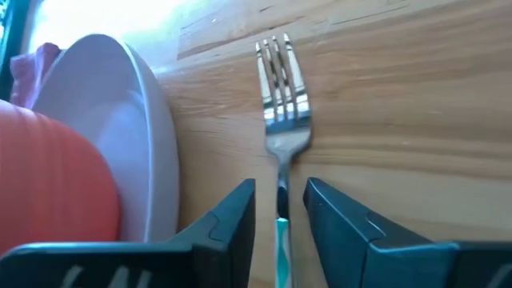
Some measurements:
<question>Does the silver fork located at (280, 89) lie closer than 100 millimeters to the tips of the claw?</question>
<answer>yep</answer>
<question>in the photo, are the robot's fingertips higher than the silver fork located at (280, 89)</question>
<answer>nope</answer>
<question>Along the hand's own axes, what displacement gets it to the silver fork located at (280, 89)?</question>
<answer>1 millimeter to the left, then 36 millimeters up, then 31 millimeters forward</answer>
